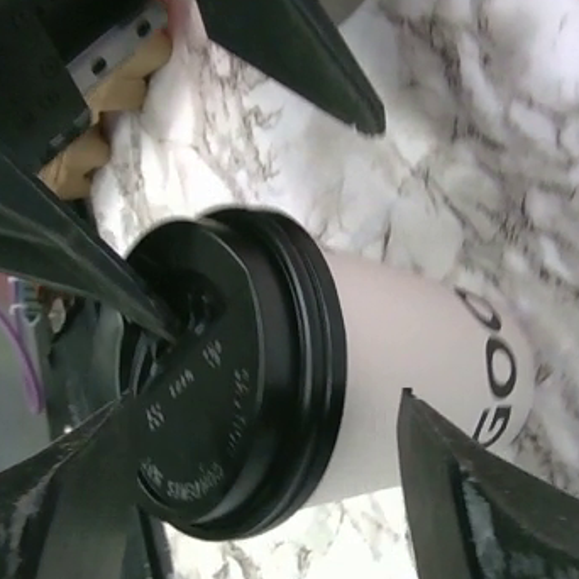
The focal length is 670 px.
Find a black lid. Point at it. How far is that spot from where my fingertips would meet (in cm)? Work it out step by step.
Where the fingertips would meet: pixel (267, 418), depth ≈ 14.9 cm
Black lid: pixel (246, 427), depth ≈ 14.6 cm
Forward = object depth − fingertip depth = 14.6 − 14.9 = -0.3 cm
Right of the fingertips ≈ -0.4 cm
Down from the fingertips ≈ 0.2 cm
Distance = √(forward² + right² + down²) = √((-0.3)² + (-0.4)² + 0.2²) = 0.5 cm
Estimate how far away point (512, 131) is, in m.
0.24
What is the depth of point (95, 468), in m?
0.12
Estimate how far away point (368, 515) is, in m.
0.28
